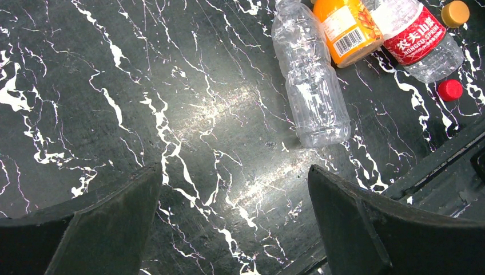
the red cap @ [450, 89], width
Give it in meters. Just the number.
0.034
